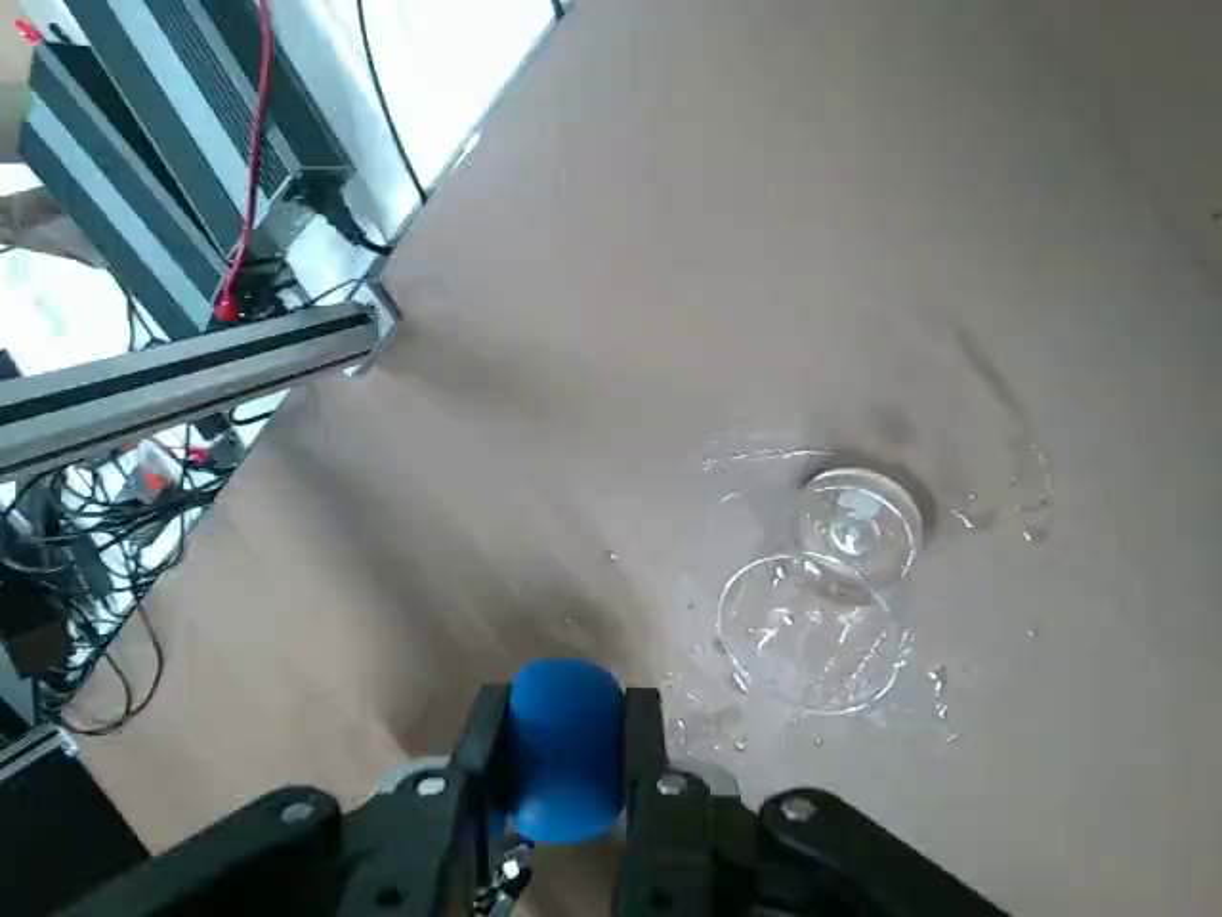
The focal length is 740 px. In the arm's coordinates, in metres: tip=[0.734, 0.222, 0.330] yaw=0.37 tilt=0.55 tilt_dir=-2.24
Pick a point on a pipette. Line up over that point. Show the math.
Pipette: at (564, 738)
Where the gripper would land: (865, 366)
Offset right in the image ≈ 0.009 m (as if seen from straight overhead; perspective puts the point's pixel left of the landing spot)
Offset up in the image ≈ 0.014 m (as if seen from straight overhead; perspective puts the point's pixel below the landing spot)
Image right, in the arm's axes = (cos(yaw), sin(yaw)) = (cos(0.37), sin(0.37)) = (0.932, 0.362)
Image up, in the arm's axes = (-sin(yaw), cos(yaw)) = (-0.362, 0.932)
Move = offset right × image right + offset up × image up = 0.009 × (0.932, 0.362) + 0.014 × (-0.362, 0.932) = (0.003, 0.016) m
Target = tip + move = (0.734, 0.222) + (0.003, 0.016) = (0.737, 0.238) m
Distance to move = √(0.003² + 0.016²) = 0.016 m
Lined up before moving (within 0.02 m)? 0.016 < 0.02, so yes
